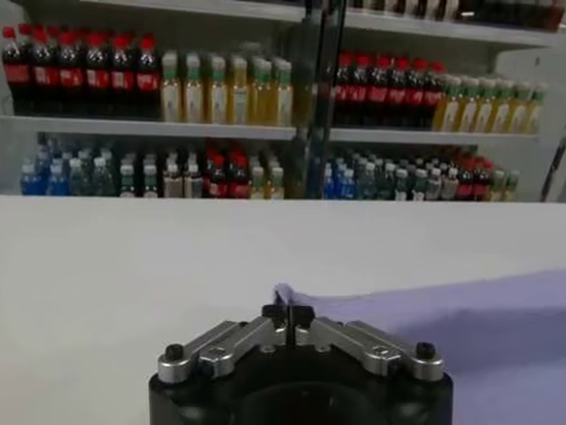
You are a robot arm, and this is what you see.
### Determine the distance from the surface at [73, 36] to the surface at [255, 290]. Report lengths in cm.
My estimate is 110.5 cm.

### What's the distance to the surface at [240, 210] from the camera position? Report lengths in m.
I'd say 0.460 m.

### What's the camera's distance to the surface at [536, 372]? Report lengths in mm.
It's about 268 mm away.

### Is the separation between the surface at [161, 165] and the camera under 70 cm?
No.

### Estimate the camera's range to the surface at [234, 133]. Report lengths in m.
Approximately 1.211 m.

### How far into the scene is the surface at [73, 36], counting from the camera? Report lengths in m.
It's roughly 1.068 m from the lens.

